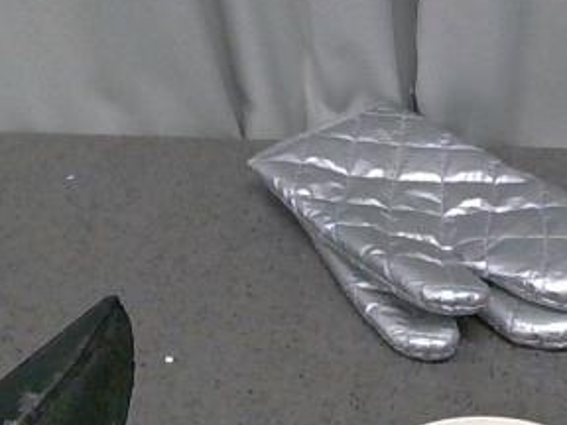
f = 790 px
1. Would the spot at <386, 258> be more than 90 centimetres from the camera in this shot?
nope
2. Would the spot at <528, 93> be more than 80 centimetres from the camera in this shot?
nope
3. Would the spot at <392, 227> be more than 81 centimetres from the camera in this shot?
nope
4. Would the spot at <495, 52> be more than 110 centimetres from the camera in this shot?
nope
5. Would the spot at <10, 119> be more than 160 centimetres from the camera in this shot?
nope
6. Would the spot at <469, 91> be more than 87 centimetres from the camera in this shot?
nope
